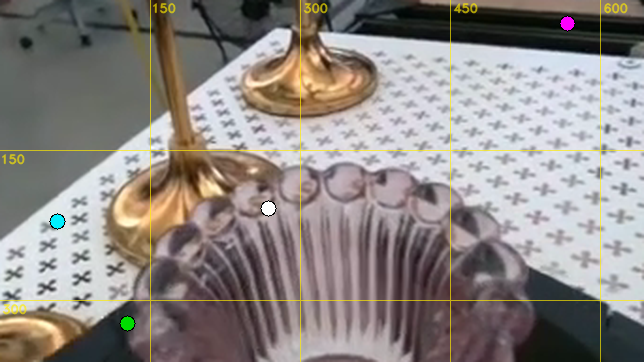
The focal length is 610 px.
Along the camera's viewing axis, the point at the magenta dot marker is 64.4 centimetres out.
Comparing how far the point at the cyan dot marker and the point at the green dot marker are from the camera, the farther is the point at the cyan dot marker.
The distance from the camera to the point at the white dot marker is 8.1 centimetres.
